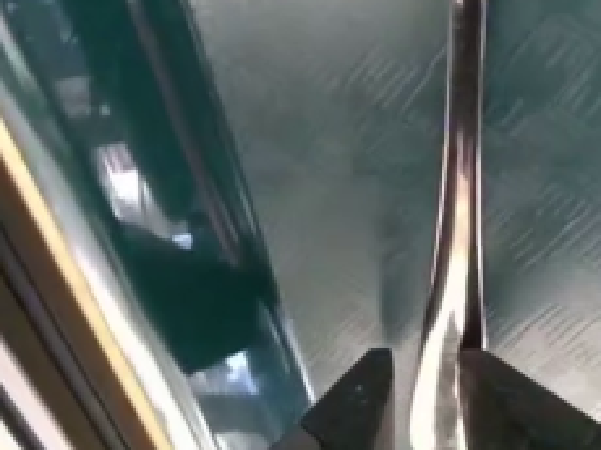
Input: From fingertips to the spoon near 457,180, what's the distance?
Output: 39 millimeters
